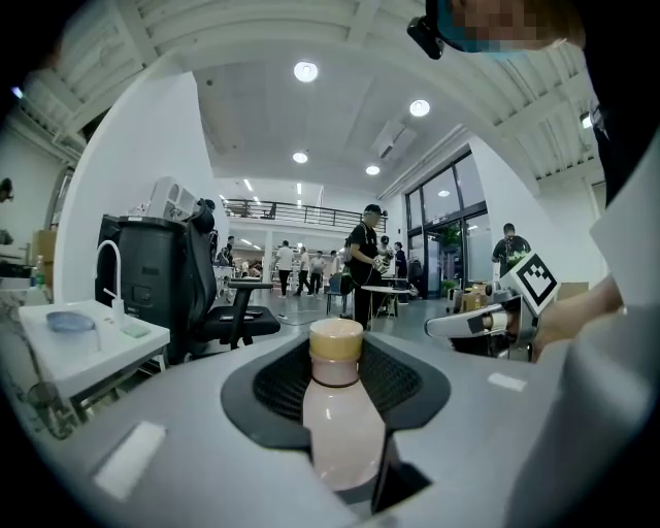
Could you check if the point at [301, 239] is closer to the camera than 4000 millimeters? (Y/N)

N

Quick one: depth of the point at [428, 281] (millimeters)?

roughly 4833 millimeters

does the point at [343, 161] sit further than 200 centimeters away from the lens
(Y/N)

Y

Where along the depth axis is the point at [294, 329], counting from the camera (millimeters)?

roughly 1909 millimeters

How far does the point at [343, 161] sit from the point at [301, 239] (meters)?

roughly 3.380 meters

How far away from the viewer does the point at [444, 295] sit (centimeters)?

roughly 421.3 centimeters

